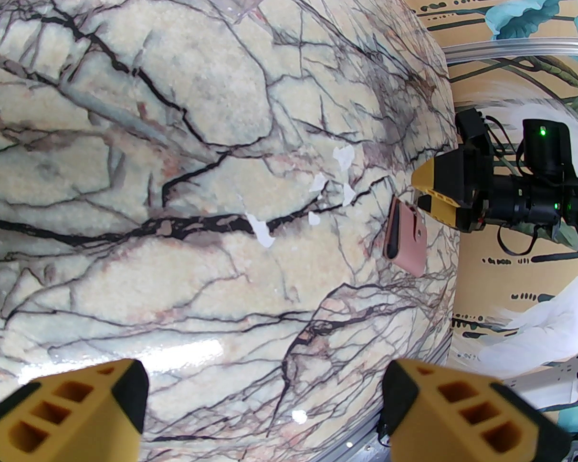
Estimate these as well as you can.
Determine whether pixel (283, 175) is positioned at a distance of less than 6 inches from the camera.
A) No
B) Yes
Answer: A
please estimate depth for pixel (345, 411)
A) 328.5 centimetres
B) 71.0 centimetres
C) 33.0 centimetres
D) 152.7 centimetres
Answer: C
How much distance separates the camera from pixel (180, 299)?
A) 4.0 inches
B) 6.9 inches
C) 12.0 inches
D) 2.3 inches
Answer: B
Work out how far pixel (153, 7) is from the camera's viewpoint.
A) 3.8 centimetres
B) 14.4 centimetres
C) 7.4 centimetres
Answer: B
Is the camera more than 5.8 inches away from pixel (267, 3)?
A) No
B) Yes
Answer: B
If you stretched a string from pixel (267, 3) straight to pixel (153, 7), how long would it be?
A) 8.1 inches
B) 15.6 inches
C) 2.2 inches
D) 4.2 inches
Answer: D
